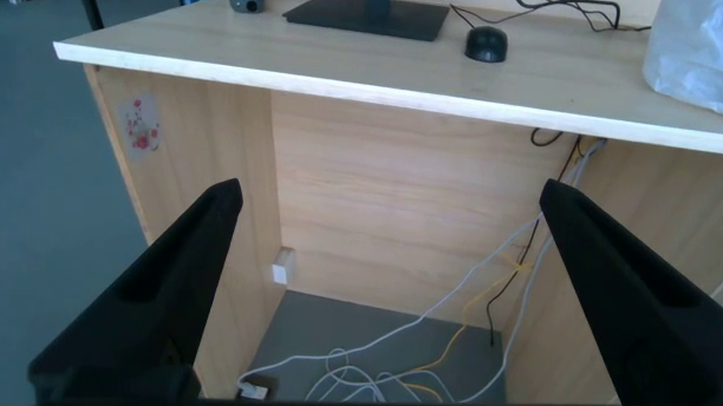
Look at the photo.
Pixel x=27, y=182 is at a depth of 168.2 cm.
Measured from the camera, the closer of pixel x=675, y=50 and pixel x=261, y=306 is pixel x=675, y=50.
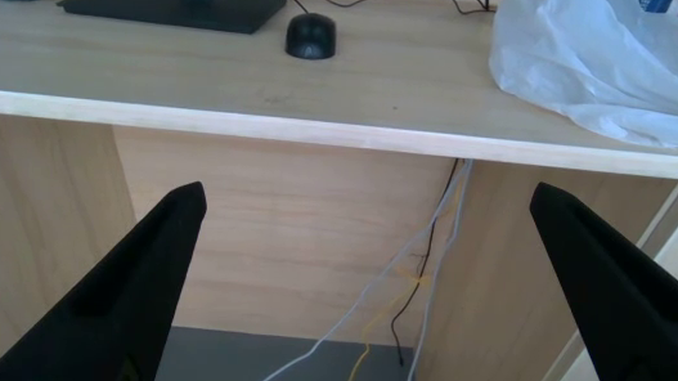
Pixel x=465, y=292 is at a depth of 79.4 cm.
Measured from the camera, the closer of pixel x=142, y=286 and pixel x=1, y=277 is pixel x=142, y=286.
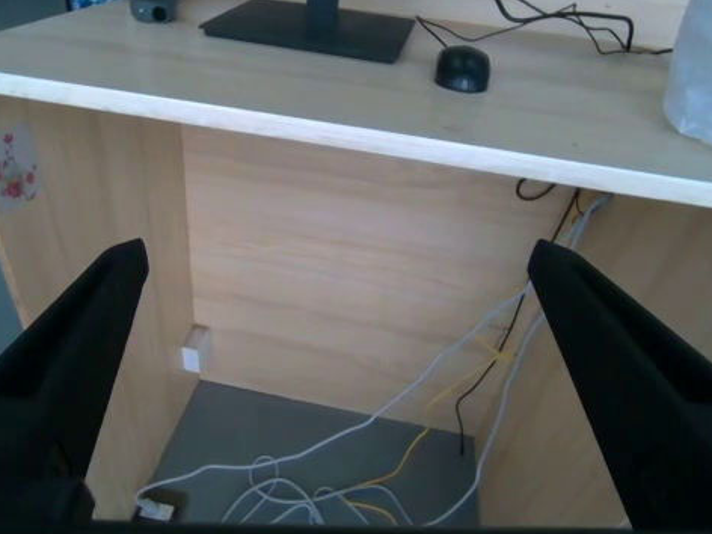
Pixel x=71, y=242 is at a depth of 62.5 cm.
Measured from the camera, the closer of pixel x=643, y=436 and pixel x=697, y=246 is pixel x=643, y=436.
